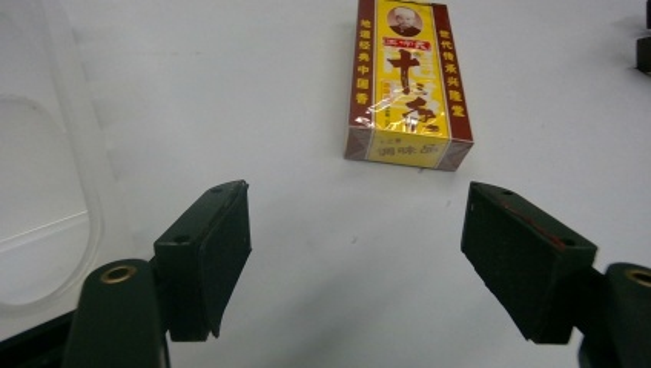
Which one is farther, camera-wise: pixel (x=266, y=140) or pixel (x=564, y=327)?

pixel (x=266, y=140)

I'd like the distance from the camera to the box at (x=407, y=85). (Unit: centimetres) A rough figure will do. Number only.

17

whats closer to the camera pixel (x=306, y=112) or pixel (x=458, y=213)

pixel (x=458, y=213)

Give me the depth of pixel (x=495, y=43). (Unit: centimetres) A rough figure will do. Number only.

24

In this picture, how far from the camera is pixel (x=48, y=60) in centimetres? A rough figure will do. Number only.

19

